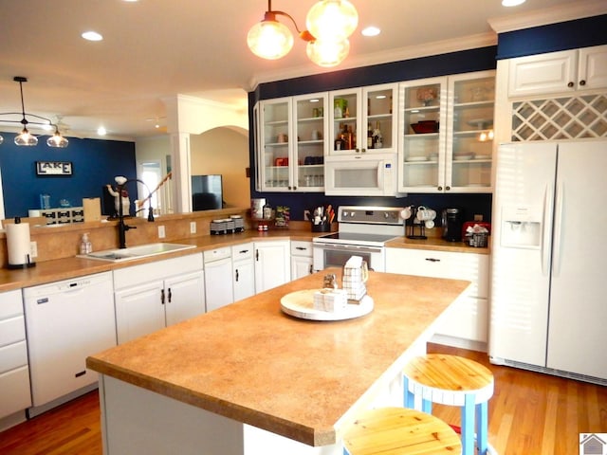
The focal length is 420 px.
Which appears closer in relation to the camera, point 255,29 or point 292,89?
point 255,29

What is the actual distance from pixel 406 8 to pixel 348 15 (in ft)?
5.28

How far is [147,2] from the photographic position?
8.82 feet

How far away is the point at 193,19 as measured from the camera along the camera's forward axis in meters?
2.98

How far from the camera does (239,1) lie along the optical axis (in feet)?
8.81

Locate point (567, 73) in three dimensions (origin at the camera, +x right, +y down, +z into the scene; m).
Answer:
(1.81, -1.06, 2.90)

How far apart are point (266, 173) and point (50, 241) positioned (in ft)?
7.53

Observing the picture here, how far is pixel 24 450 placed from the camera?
2248 millimetres

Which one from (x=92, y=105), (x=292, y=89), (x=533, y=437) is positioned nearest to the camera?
(x=533, y=437)

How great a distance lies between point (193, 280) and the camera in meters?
3.51

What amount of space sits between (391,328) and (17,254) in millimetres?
2521

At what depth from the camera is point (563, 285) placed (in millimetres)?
2861

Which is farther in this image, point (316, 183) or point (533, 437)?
point (316, 183)

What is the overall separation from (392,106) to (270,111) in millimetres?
1399

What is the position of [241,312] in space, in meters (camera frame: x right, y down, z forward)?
(-0.26, 0.35, 1.74)

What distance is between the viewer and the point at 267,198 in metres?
4.99

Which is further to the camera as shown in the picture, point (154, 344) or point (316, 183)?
point (316, 183)

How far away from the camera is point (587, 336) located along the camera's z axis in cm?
282

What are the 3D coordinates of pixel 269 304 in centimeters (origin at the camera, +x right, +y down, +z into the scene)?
(-15, 34, 184)

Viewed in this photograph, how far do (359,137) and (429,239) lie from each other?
115 centimetres

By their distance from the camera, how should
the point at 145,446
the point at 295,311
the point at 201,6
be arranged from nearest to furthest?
1. the point at 145,446
2. the point at 295,311
3. the point at 201,6

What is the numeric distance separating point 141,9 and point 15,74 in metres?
2.51

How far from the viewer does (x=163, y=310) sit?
325 centimetres
